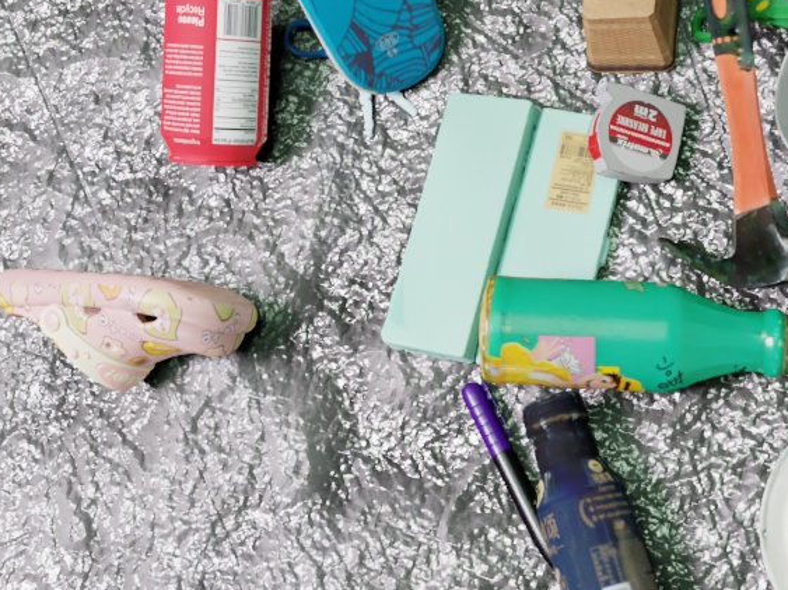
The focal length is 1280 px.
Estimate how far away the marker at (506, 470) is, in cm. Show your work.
Edges: (465, 383), (550, 561)
Actual span parallel to the image plane ≈ 12.6 cm
Span in pixels = √((550 − 465)² + (561 − 383)²) = 197 px
Depth = focal length × actual span ÷ span in pixels = 1280 × 12.6 ÷ 197 = 81.9 cm
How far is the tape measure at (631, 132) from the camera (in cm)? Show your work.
Edges: (644, 91), (621, 181)
Actual span parallel to the image plane ≈ 6.1 cm
Span in pixels = √((644 − 621)² + (181 − 91)²) = 93 px
Depth = focal length × actual span ÷ span in pixels = 1280 × 6.1 ÷ 93 = 84.0 cm
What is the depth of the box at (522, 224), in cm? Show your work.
Edges: (529, 100), (453, 361)
Actual span parallel to the image plane ≈ 18.3 cm
Span in pixels = √((529 − 453)² + (361 − 100)²) = 272 px
Depth = focal length × actual span ÷ span in pixels = 1280 × 18.3 ÷ 272 = 86.1 cm
